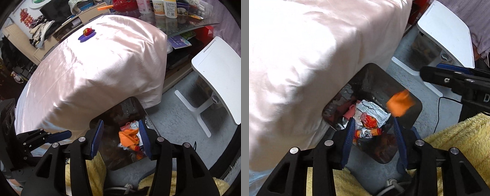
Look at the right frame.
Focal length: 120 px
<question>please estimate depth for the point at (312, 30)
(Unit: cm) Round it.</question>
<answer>That's 13 cm.</answer>
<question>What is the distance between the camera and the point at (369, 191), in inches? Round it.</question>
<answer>Depth: 16 in.</answer>
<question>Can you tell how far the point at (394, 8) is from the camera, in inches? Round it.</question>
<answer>Depth: 7 in.</answer>
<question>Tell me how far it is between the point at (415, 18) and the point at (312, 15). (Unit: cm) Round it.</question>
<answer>Just about 74 cm.</answer>
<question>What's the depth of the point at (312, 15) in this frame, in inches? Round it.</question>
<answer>5 in.</answer>
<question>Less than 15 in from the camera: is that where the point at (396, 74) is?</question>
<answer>No</answer>
